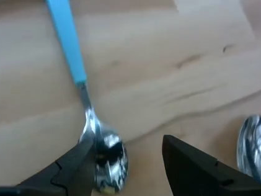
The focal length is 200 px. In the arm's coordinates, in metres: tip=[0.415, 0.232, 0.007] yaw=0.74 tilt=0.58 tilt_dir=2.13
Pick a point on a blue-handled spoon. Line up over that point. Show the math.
Blue-handled spoon: at (87, 101)
Where the gripper would land: (125, 144)
Offset right in the picture ≈ -0.024 m
Offset up in the picture ≈ 0.027 m
Picture right, in the arm's axes = (cos(yaw), sin(yaw)) = (cos(0.74), sin(0.74)) = (0.738, 0.674)
Picture up, in the arm's axes = (-sin(yaw), cos(yaw)) = (-0.674, 0.738)
Move = offset right × picture right + offset up × picture up = -0.024 × (0.738, 0.674) + 0.027 × (-0.674, 0.738) = (-0.036, 0.004) m
New position = tip + move = (0.415, 0.232) + (-0.036, 0.004) = (0.379, 0.236) m
Length of the move = √((-0.036)² + 0.004²) = 0.036 m
Already lined up (within 0.02 m)? 0.036 ≥ 0.02, so no
